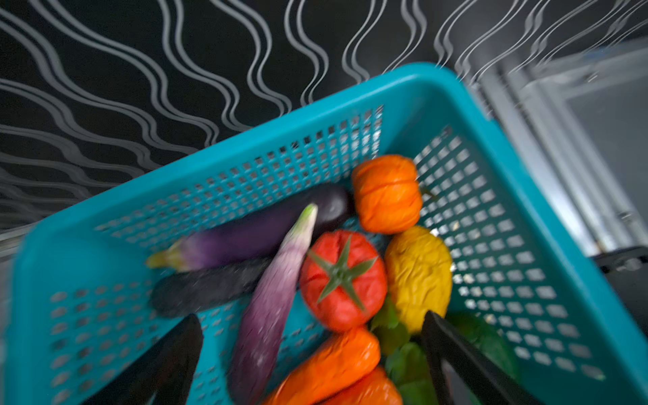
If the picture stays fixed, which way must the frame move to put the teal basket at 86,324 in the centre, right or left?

left

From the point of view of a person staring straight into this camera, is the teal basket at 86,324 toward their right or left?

right

